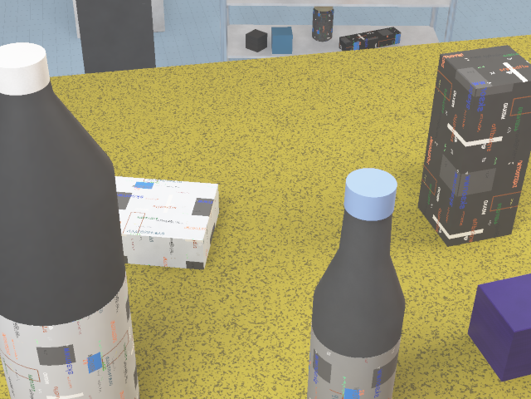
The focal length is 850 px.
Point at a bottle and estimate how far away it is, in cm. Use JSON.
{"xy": [358, 299], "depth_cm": 52.3}
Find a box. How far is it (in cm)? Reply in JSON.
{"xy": [477, 145], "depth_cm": 75.1}
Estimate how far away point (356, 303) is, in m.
0.524
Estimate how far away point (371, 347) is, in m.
0.538
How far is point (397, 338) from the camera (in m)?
0.549
